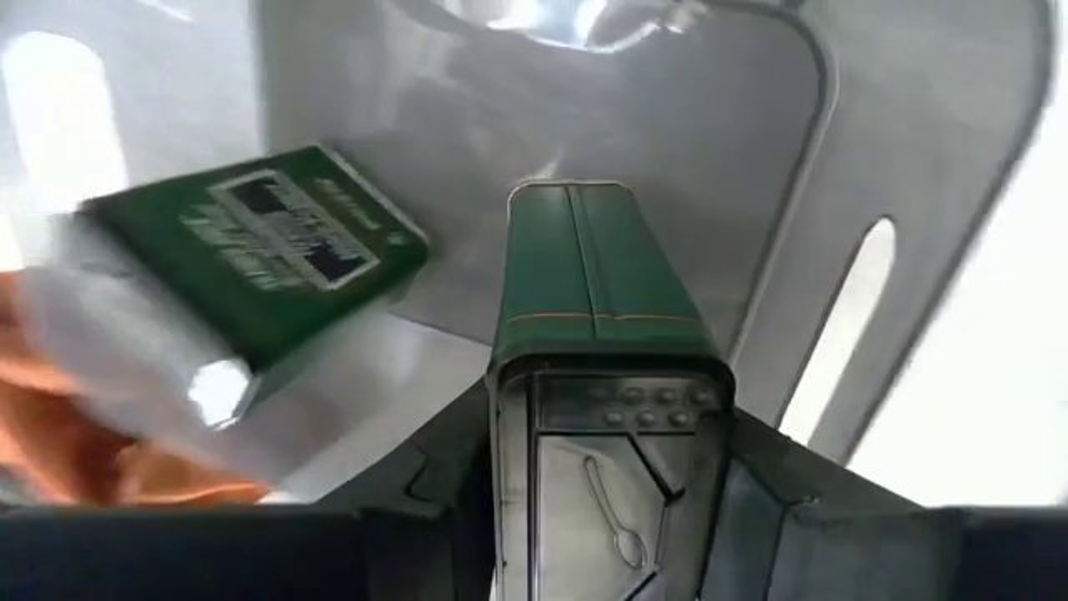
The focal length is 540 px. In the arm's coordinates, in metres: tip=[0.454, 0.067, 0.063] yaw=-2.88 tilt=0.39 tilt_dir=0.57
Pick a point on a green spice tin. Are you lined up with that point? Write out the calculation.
Green spice tin: pixel (584, 284)
Going straight down, the gripper lands at: (587, 399)
Offset right in the picture ≈ 0.002 m
Offset up in the picture ≈ 0.030 m
Picture right, in the arm's axes = (cos(yaw), sin(yaw)) = (cos(-2.88), sin(-2.88)) = (-0.966, -0.259)
Picture up, in the arm's axes = (-sin(yaw), cos(yaw)) = (0.259, -0.966)
Move = offset right × picture right + offset up × picture up = 0.002 × (-0.966, -0.259) + 0.030 × (0.259, -0.966) = (0.006, -0.029) m
Target = tip + move = (0.454, 0.067) + (0.006, -0.029) = (0.460, 0.038) m
Distance to move = √(0.006² + (-0.029)²) = 0.030 m
Lined up (within 0.02 m)? 0.030 ≥ 0.02, so no
